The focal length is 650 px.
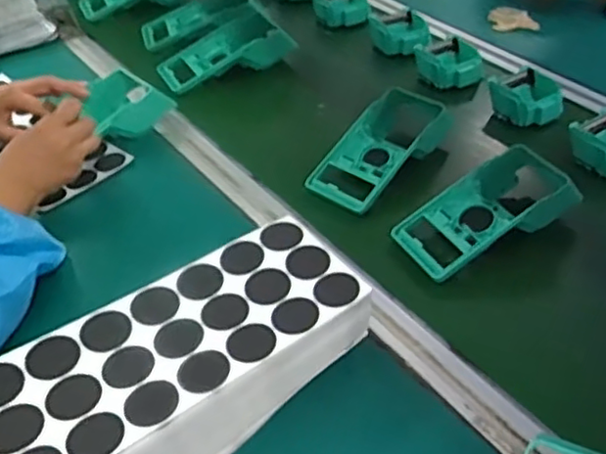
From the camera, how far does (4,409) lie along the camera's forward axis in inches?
17.41

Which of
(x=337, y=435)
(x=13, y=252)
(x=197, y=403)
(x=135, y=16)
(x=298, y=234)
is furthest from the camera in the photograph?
(x=135, y=16)

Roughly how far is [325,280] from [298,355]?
6.2cm

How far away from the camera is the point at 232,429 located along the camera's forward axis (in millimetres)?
469

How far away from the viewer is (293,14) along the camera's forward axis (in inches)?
44.24

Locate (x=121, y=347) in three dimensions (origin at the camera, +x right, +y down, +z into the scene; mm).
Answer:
(-126, 85, 474)

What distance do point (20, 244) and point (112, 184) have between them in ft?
0.515

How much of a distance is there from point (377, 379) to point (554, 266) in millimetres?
227

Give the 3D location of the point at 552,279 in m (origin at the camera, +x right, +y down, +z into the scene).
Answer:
(0.239, 0.051, 0.599)

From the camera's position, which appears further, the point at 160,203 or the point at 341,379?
the point at 160,203

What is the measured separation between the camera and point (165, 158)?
779 millimetres

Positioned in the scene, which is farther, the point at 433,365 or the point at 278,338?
the point at 433,365

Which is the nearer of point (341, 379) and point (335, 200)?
point (341, 379)

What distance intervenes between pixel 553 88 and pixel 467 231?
29.5cm

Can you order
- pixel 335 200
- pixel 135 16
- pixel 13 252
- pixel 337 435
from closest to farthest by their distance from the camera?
1. pixel 337 435
2. pixel 13 252
3. pixel 335 200
4. pixel 135 16

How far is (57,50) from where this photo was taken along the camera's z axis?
40.79 inches

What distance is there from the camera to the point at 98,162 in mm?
772

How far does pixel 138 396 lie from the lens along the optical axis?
441mm

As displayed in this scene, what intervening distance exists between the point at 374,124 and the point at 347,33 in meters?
0.296

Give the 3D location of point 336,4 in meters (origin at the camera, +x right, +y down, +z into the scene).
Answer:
(0.054, -0.359, 1.034)

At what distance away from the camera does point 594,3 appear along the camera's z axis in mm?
1015

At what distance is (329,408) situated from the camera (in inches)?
19.65
